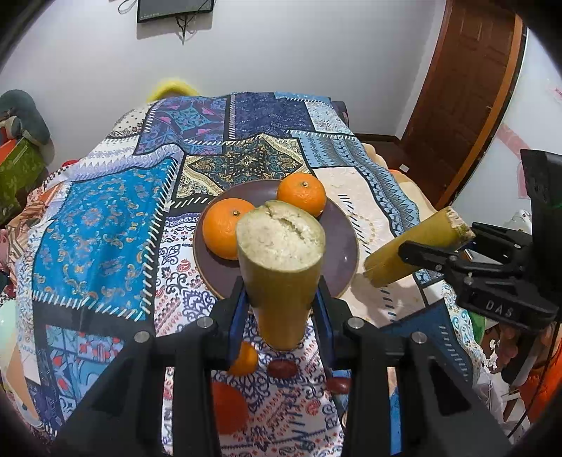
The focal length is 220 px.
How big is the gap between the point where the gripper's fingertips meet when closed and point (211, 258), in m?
0.12

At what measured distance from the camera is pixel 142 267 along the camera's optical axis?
8.10 inches

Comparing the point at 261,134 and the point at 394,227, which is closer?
the point at 394,227

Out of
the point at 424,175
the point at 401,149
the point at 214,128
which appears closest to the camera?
the point at 214,128

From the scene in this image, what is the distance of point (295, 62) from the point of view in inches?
42.24

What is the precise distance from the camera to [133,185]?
276 millimetres

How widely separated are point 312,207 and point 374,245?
11.6cm

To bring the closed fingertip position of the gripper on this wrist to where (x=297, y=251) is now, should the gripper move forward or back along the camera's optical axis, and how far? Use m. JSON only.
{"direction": "back", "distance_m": 0.049}

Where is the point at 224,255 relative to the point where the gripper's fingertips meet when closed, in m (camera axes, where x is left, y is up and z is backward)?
(0.058, 0.006, -0.082)

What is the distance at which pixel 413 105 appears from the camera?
1594 mm

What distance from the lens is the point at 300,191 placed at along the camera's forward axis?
0.834ft

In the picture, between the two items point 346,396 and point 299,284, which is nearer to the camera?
point 299,284

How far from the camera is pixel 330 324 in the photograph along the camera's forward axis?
0.260 ft

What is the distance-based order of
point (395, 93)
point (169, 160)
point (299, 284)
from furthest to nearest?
point (395, 93) → point (169, 160) → point (299, 284)

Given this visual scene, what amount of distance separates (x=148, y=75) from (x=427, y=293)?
1.41 m

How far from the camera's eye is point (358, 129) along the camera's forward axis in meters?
1.72

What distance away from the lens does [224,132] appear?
17.08 inches

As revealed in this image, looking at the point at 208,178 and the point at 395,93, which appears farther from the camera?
the point at 395,93

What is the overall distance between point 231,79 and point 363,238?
48.06 inches

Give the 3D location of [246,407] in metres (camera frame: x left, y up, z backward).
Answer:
(0.028, -0.145, -0.127)

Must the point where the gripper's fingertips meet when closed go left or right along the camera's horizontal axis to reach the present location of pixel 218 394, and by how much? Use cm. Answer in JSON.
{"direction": "left", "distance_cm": 4.8}

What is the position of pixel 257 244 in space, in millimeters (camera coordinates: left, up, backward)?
(9, -7, -84)

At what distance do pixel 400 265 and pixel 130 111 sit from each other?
64.1 centimetres

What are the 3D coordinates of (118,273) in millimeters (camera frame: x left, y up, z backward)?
(193, -55, -198)

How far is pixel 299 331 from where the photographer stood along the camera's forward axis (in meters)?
0.13

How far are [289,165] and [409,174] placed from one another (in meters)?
1.69

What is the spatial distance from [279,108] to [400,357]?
556 millimetres
